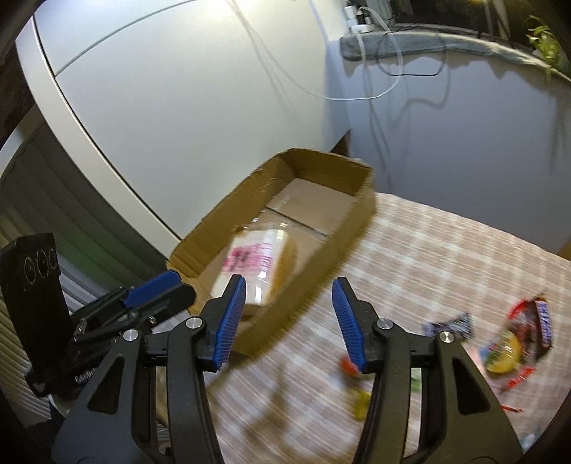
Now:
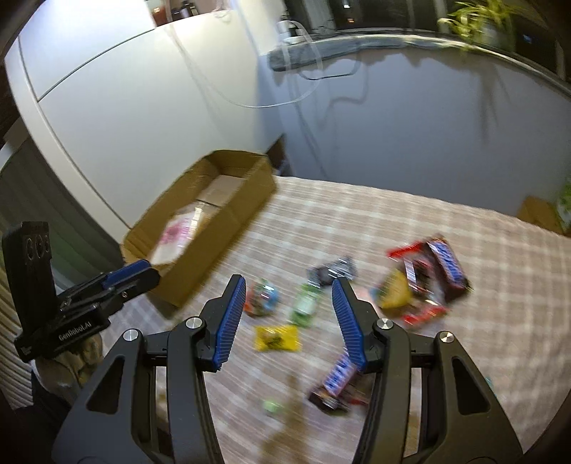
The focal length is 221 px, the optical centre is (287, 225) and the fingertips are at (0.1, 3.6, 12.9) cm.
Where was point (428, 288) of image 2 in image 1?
[528, 351]
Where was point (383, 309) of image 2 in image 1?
[491, 371]
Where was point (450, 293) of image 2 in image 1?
[539, 353]
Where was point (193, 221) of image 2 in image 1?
[276, 247]
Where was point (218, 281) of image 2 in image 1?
[307, 327]
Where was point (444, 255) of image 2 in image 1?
[544, 314]
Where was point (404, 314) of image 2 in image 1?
[508, 378]
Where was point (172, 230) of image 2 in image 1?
[240, 252]
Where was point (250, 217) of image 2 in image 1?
[348, 245]
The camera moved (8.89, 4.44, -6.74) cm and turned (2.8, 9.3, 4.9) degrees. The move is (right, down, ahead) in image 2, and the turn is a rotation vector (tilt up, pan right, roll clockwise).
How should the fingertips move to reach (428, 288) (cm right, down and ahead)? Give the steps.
Match in image 1: (528, 351)
Lens distortion: too large to triangulate
Depth ≈ 17.4 cm
Right of the camera ≈ 13.7 cm
Down from the camera ≈ 6.2 cm
From the fingertips = (right, down, depth) − fingertips = (13.7, 6.2, 17.4) − (0.1, 3.6, 12.9) = (13.6, 2.6, 4.5) cm
Between the fingers? no
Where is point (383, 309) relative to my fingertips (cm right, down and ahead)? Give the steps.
Match in image 1: (491, 371)
Lens distortion: too large to triangulate
Depth ≈ 18.9 cm
Right of the camera ≈ 9.4 cm
Down from the camera ≈ 8.2 cm
From the fingertips = (right, down, depth) − fingertips = (9.4, 8.2, 18.9) − (0.1, 3.6, 12.9) = (9.3, 4.6, 6.0) cm
Between the fingers? no
